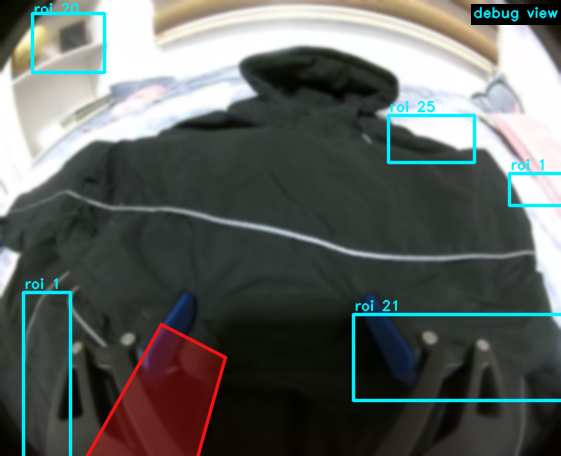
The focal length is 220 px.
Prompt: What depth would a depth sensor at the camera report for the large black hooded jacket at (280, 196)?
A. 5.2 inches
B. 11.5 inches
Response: A.

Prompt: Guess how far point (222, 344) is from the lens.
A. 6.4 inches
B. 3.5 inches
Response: B.

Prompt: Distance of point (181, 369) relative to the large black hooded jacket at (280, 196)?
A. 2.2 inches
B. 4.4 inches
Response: B.

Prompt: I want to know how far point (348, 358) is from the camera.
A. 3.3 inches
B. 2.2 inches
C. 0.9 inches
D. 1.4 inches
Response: A.

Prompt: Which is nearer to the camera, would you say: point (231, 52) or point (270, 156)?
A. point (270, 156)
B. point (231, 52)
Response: A.

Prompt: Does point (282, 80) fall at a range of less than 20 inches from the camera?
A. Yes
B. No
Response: A.

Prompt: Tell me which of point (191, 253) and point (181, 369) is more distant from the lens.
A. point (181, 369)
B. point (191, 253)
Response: B.

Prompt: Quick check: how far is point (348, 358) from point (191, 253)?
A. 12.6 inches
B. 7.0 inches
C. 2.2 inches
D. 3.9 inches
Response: D.

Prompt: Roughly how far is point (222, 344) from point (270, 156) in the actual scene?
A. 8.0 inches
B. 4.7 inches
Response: B.

